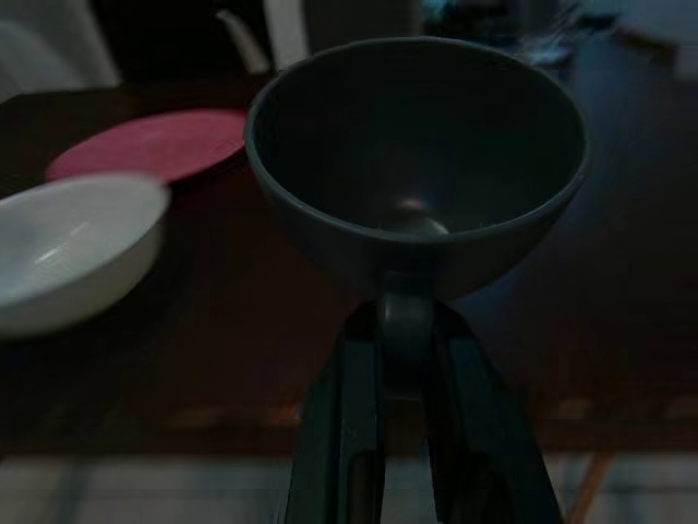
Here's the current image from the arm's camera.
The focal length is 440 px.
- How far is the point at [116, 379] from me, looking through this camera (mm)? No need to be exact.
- Approximately 208 millimetres.
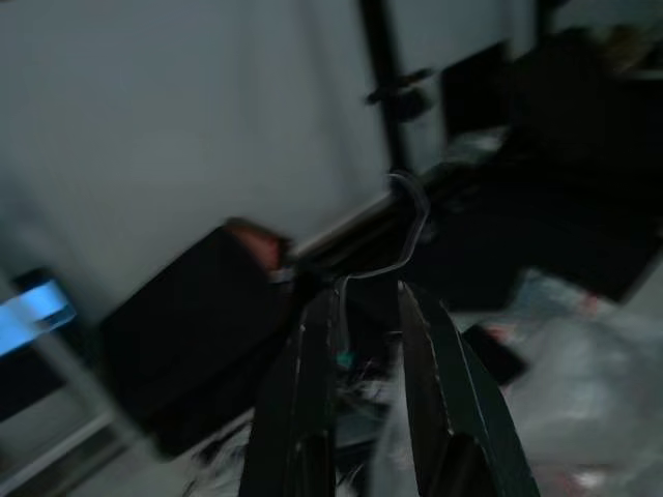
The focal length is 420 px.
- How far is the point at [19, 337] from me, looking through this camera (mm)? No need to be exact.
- Approximately 816 millimetres.
